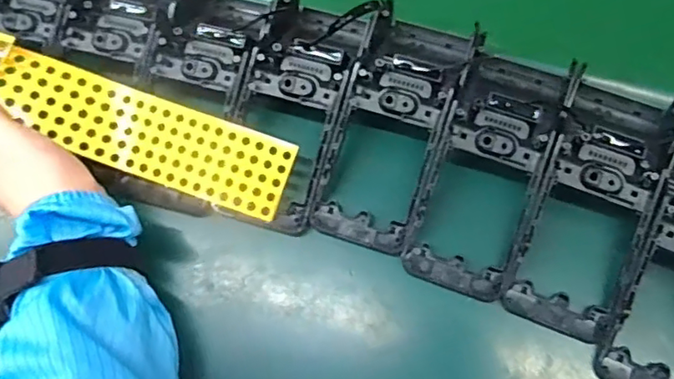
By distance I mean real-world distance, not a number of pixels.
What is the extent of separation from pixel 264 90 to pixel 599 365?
0.965ft

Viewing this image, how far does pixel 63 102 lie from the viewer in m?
0.417

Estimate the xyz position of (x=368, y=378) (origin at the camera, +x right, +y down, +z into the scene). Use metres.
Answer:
(0.023, 0.125, 0.381)

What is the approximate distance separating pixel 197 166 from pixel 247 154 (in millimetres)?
37

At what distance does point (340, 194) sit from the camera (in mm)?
416

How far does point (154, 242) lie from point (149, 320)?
0.070m

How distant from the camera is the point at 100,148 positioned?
0.422 meters

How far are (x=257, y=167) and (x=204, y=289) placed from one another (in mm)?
90

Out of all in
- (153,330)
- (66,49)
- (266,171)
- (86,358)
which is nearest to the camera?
(86,358)

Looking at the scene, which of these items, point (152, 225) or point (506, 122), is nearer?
point (506, 122)

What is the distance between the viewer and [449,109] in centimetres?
37.7

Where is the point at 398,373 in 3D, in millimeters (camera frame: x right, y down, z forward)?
(43, 122, 378)

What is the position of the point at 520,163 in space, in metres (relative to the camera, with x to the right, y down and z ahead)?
(0.126, -0.018, 0.367)

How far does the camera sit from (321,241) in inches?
15.86

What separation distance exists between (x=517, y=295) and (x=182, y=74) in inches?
11.25

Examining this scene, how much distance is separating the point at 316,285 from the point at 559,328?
16.5cm

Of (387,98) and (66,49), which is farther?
(66,49)

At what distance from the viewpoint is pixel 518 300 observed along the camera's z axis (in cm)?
36.4

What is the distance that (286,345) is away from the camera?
0.393 m

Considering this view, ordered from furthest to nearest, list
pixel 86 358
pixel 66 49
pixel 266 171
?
1. pixel 66 49
2. pixel 266 171
3. pixel 86 358

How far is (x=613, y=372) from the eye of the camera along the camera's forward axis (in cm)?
34.0

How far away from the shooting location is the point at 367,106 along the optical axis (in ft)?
1.304
